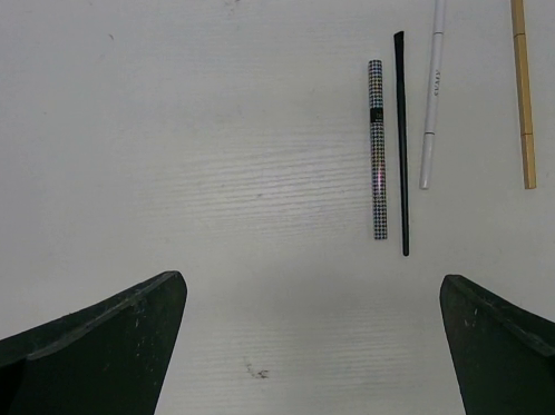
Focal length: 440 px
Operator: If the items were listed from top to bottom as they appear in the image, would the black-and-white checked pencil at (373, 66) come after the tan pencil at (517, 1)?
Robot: yes
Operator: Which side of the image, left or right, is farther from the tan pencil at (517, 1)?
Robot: left
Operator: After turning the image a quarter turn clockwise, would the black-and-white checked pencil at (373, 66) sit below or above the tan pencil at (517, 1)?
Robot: above
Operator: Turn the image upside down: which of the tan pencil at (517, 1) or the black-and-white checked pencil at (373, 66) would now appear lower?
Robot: the tan pencil
